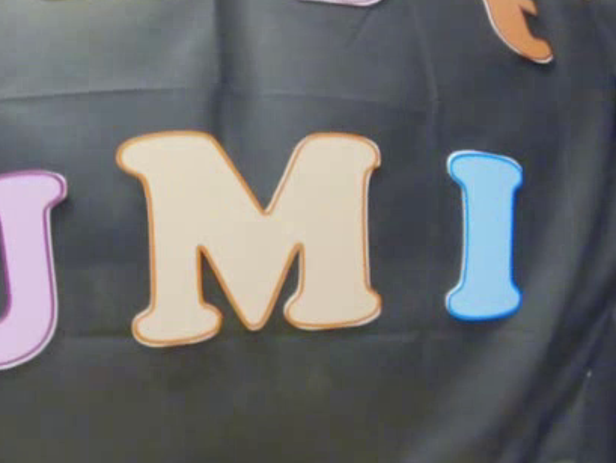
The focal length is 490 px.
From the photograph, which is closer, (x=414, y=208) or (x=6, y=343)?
(x=6, y=343)

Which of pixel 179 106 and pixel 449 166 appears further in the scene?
pixel 449 166

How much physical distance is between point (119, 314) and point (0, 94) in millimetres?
394

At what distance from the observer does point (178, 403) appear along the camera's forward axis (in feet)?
2.00

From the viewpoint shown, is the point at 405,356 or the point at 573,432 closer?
the point at 405,356

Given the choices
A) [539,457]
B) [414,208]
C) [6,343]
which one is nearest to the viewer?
[6,343]

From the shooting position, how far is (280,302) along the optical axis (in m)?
0.66

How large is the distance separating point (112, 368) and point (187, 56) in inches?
19.95

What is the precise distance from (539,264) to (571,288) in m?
0.10

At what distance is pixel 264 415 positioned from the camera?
0.65 m

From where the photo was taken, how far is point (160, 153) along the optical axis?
2.020ft

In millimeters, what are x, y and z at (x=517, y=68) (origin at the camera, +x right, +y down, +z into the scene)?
(417, -387, 840)

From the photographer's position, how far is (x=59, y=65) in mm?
589

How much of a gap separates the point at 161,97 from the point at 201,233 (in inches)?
8.69

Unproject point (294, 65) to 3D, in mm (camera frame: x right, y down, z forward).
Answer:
(-3, -281, 690)

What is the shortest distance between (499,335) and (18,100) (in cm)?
82.9

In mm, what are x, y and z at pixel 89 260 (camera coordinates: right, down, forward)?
(-274, 33, 585)

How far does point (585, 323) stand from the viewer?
0.87 metres

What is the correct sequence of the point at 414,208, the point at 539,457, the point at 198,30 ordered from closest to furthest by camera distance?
the point at 198,30, the point at 414,208, the point at 539,457

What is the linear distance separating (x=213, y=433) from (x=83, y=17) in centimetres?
71.7

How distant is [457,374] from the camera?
2.475 ft

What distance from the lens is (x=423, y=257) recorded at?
0.74 meters

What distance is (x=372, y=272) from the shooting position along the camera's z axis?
709 mm
